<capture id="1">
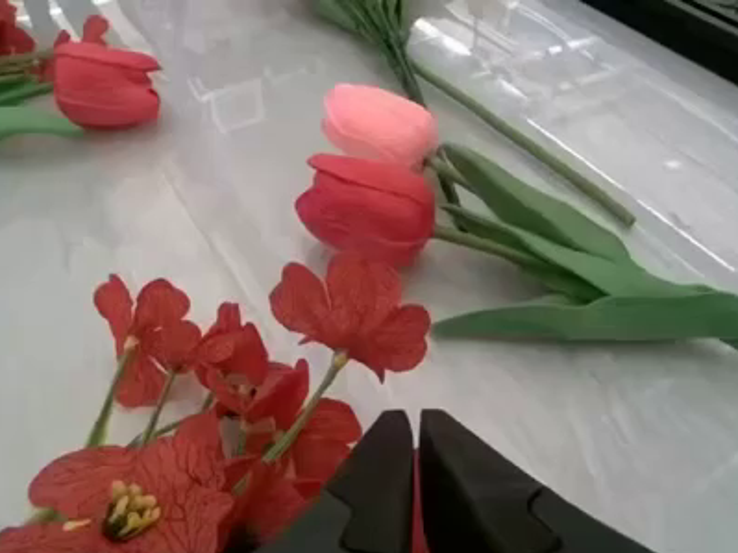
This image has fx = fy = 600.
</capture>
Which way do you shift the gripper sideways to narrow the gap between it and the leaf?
right

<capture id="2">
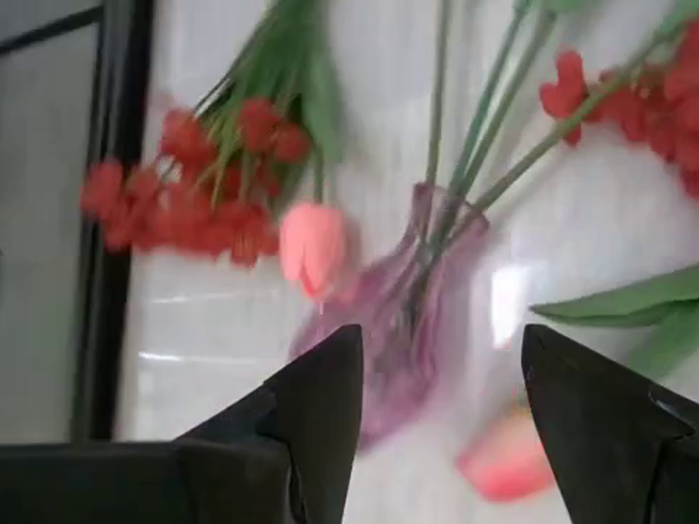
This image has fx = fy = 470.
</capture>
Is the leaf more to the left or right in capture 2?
right

